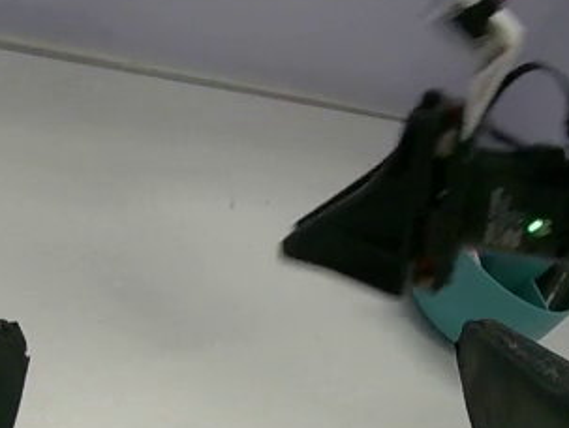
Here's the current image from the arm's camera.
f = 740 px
From the camera's viewpoint, the closer of the spot at pixel (216, 425) and the spot at pixel (333, 209) is the spot at pixel (333, 209).
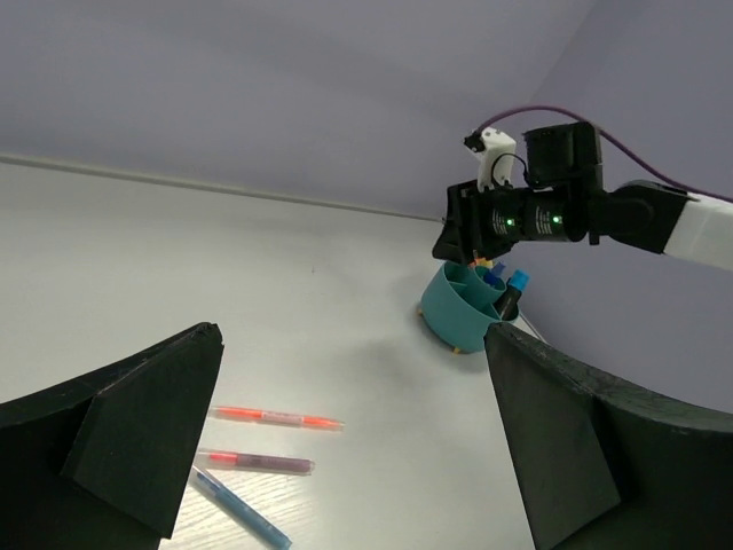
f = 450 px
From the camera's viewpoint, the closer of the spot at pixel (335, 112) and the spot at pixel (157, 531) is the spot at pixel (157, 531).
